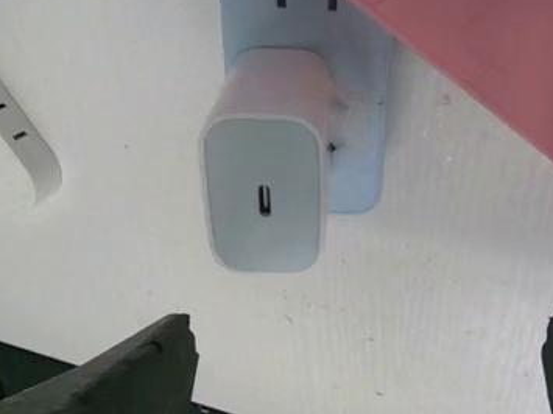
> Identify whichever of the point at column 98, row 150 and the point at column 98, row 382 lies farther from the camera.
The point at column 98, row 150.
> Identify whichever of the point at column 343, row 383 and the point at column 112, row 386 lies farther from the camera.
The point at column 343, row 383.
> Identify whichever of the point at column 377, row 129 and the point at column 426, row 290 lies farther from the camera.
The point at column 426, row 290.
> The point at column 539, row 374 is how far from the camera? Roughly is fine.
Roughly 23 cm.
